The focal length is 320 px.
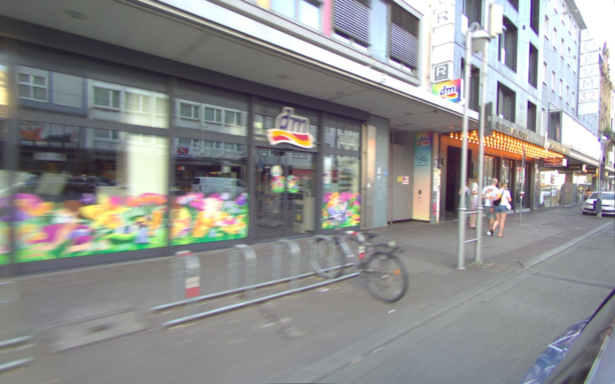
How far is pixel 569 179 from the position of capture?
88.5 ft

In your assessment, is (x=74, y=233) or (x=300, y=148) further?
(x=300, y=148)

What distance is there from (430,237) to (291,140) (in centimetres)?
480

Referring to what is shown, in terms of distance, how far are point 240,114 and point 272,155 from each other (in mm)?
6108

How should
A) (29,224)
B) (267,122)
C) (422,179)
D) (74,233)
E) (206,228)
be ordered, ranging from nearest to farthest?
(29,224) → (74,233) → (206,228) → (267,122) → (422,179)

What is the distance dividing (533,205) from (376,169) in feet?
54.7

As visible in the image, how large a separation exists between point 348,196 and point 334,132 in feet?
7.74

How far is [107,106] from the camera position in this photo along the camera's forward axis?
23.4ft

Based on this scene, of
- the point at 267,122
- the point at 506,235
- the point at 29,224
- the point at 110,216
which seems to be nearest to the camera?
the point at 29,224

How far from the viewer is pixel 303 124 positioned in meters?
7.74

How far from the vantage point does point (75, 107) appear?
726 centimetres

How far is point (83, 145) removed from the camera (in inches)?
506

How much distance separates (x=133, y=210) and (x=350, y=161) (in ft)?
20.5

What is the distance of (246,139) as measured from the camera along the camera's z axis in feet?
22.2

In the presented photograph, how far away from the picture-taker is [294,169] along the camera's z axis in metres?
12.1

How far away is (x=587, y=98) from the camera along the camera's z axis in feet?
94.6

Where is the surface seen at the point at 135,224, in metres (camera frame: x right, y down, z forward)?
(-2.88, 0.60, 5.46)

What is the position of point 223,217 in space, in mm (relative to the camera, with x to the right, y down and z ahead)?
(-1631, 573, 6507)

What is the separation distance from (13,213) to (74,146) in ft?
32.7

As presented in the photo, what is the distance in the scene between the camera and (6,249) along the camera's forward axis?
14.4 ft

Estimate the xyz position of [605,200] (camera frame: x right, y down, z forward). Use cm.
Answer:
(1692, 64, 1782)

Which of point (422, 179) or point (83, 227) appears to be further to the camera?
point (422, 179)

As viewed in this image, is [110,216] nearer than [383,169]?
Yes
